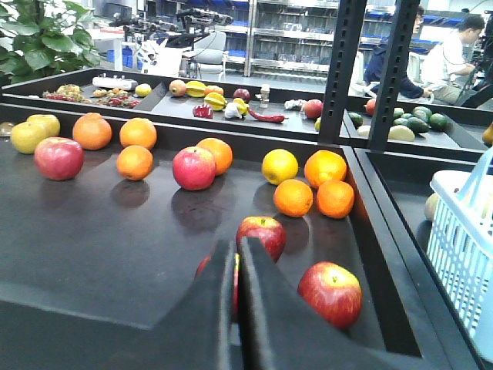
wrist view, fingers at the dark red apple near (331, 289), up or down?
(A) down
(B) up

(A)

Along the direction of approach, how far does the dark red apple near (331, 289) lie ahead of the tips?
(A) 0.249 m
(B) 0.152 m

(A)

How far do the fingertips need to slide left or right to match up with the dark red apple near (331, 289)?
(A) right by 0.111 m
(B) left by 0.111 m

(A)

